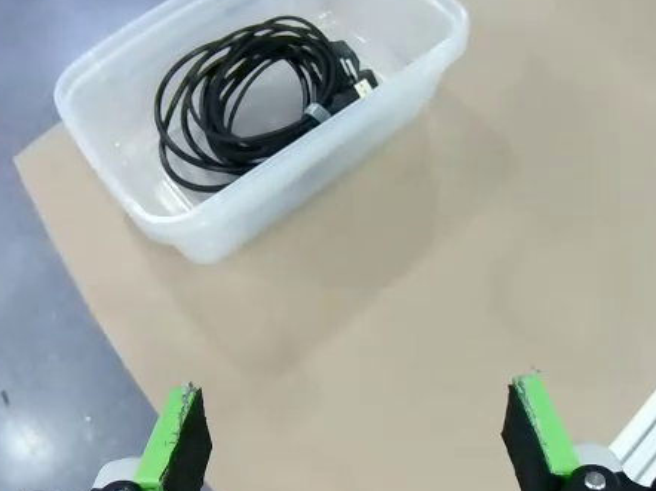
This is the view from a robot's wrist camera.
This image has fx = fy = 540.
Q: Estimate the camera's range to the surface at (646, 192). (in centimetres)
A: Approximately 49.2 centimetres.
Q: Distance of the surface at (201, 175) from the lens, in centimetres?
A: Estimated at 48.7 centimetres.
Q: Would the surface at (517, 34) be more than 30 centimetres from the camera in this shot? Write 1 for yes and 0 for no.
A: 1
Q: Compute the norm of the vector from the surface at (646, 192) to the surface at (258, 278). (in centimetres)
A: About 40.1 centimetres apart.
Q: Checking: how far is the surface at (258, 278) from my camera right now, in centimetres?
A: Maybe 45.7 centimetres.
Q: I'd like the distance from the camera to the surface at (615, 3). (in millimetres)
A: It's about 620 millimetres away.
